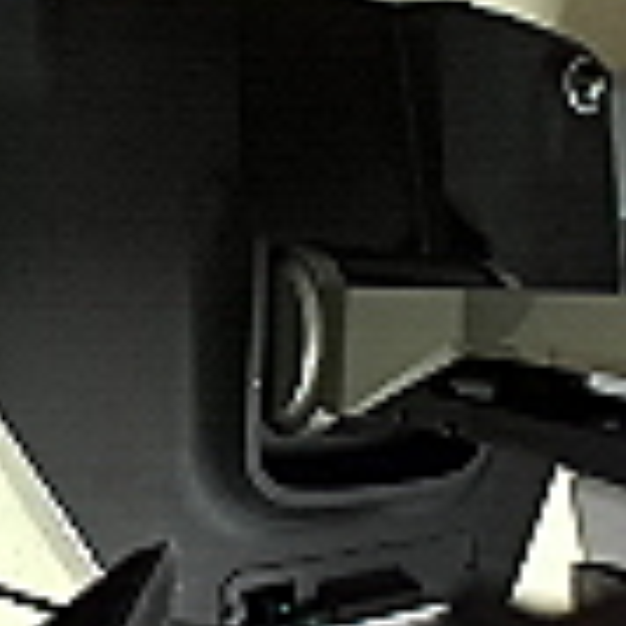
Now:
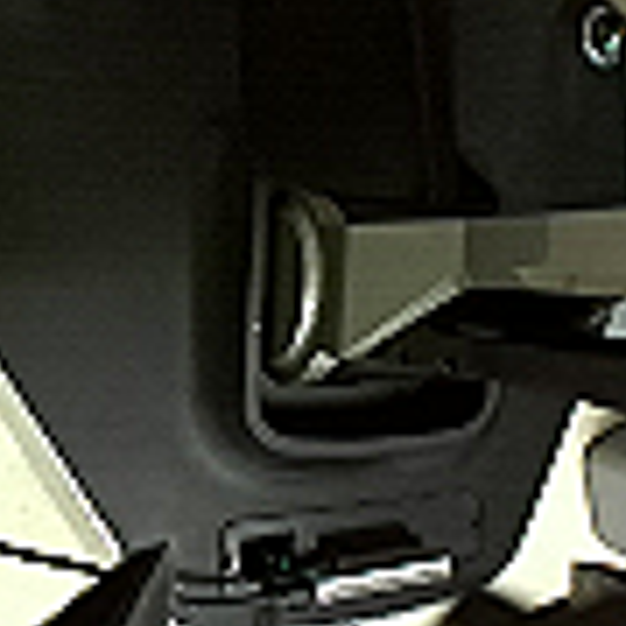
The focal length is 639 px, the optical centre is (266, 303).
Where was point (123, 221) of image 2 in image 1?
[124, 278]
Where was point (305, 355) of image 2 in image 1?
[305, 411]
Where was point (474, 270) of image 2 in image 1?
[473, 338]
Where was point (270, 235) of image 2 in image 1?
[270, 293]
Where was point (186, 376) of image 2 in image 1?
[187, 430]
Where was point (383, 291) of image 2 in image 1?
[383, 355]
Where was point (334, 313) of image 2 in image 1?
[334, 371]
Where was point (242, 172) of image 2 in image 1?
[241, 229]
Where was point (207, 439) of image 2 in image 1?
[208, 492]
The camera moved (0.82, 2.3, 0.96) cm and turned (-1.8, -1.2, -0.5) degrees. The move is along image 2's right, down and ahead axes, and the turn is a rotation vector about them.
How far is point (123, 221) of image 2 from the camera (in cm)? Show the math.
Same point in image 1: (124, 278)
Lens distortion: small
Corrected for the turn = (124, 278) rotated by (1.8, 1.2, 0.5) degrees = (138, 257)
Parallax in y = 257 - 221 = 36 px
Pixels from centre = 257 - 303 = -46 px
Depth = (focal length * move down - pixels from centre * move ahead) / parallax = (639 * 2.3 - (-46) * 0.96) / 36 = (1469.7 - (-44.16)) / 36 = 1513.86 / 36 = 42.1 cm
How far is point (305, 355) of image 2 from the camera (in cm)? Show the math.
Same point in image 1: (305, 411)
Lens distortion: small
Corrected for the turn = (305, 411) rotated by (1.8, 1.2, 0.5) degrees = (317, 391)
Parallax in y = 391 - 355 = 36 px
Pixels from centre = 391 - 303 = 88 px
Depth = (focal length * move down - pixels from centre * move ahead) / parallax = (639 * 2.3 - 88 * 0.96) / 36 = (1469.7 - 84.48) / 36 = 1385.22 / 36 = 38.5 cm
